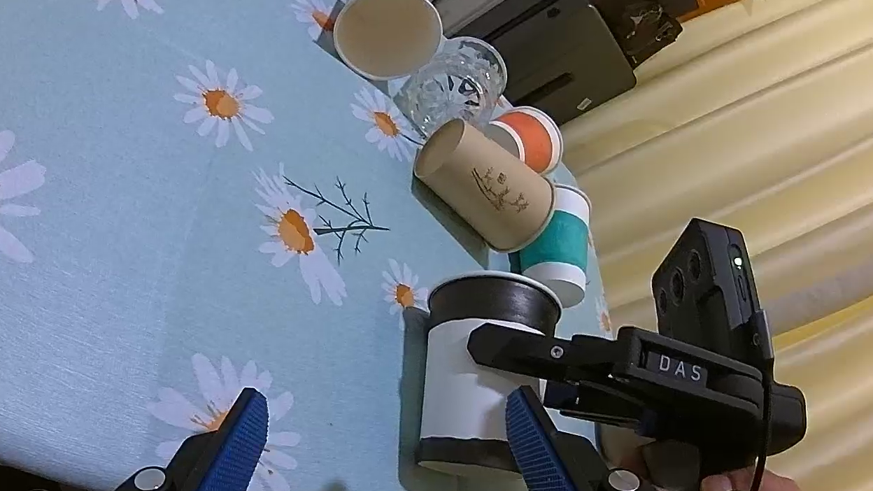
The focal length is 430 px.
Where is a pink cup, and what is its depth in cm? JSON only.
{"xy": [385, 30], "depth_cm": 26.4}
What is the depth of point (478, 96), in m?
0.298
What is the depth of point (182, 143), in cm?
16.8
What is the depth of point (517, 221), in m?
0.289
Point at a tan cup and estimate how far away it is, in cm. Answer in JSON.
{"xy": [483, 182], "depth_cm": 27.3}
